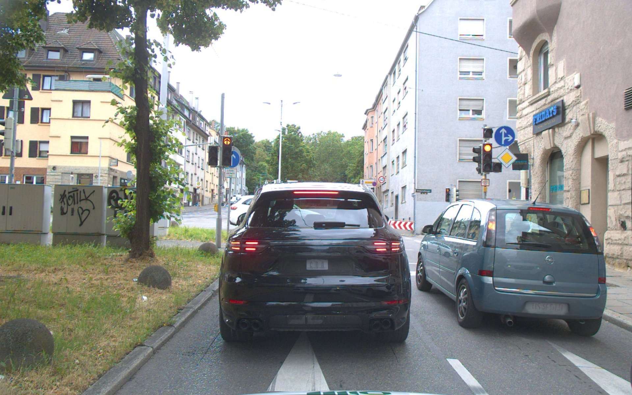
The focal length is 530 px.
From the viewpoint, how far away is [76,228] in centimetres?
1227

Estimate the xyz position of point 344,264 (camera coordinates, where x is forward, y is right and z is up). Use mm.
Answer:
(4869, 211, -609)

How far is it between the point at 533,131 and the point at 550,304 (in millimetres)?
12027

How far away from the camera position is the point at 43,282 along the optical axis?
7152 mm

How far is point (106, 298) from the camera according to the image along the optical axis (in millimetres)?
6881

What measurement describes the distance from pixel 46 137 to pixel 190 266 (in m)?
46.0

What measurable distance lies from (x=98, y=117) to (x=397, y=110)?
26113 millimetres

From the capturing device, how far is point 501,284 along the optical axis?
619cm

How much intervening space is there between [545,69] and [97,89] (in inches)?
1582

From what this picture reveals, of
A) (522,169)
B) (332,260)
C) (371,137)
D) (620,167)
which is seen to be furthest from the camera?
(371,137)

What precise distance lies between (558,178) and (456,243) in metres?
11.0

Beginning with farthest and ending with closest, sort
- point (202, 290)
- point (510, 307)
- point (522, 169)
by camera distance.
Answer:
point (522, 169) > point (202, 290) > point (510, 307)

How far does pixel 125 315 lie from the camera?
596 centimetres

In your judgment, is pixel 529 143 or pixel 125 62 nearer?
pixel 125 62

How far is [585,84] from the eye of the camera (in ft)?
45.2

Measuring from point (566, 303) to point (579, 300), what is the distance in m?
0.15

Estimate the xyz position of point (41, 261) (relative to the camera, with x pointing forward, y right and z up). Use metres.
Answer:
(9.24, -4.86, -1.11)

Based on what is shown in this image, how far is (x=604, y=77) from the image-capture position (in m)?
12.8

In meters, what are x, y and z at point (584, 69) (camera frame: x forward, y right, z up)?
(13.80, 6.84, 3.09)

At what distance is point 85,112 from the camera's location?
4678 centimetres

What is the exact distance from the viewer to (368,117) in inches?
2635

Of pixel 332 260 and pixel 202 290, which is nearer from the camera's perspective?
pixel 332 260

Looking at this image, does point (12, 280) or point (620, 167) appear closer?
point (12, 280)
